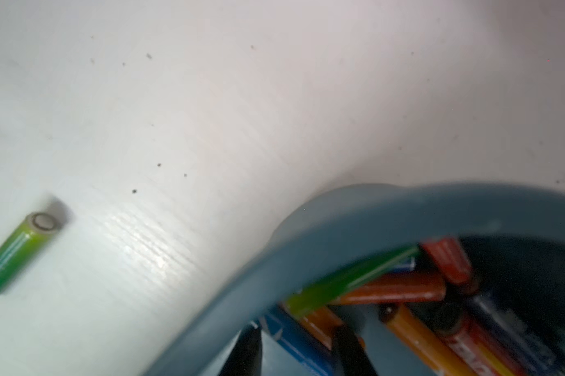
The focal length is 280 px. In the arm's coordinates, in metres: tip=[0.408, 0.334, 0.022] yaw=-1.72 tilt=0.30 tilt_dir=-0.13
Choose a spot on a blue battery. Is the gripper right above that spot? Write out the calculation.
Blue battery: at (301, 350)
Where the gripper would land: (291, 331)
Gap right in the picture: about 0.004 m
Gap up in the picture: about -0.006 m
Picture right, in the arm's axes = (cos(yaw), sin(yaw)) = (cos(-1.72), sin(-1.72)) = (-0.149, -0.989)
Picture up, in the arm's axes = (-sin(yaw), cos(yaw)) = (0.989, -0.149)
Move = gap right * picture right + gap up * picture up = 0.004 * (-0.149, -0.989) + (-0.006) * (0.989, -0.149) = (-0.007, -0.003) m
Goal = tip + move = (0.408, 0.334) + (-0.007, -0.003) = (0.401, 0.331) m
Length of the move = sqrt((-0.007)^2 + (-0.003)^2) = 0.008 m
Lined up (within 0.02 m)? 0.008 < 0.02, so yes
